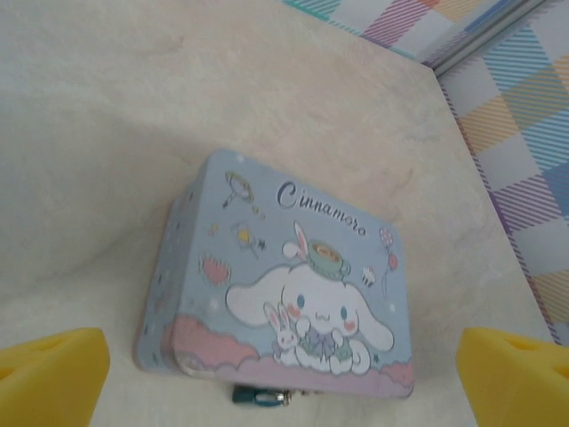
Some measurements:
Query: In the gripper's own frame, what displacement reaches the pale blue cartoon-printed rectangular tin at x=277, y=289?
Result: 0.1 centimeters left, 5.3 centimeters down, 9.2 centimeters forward
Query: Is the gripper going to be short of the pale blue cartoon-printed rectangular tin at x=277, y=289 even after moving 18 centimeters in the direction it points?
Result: No
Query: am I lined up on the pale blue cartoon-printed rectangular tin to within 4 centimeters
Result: No
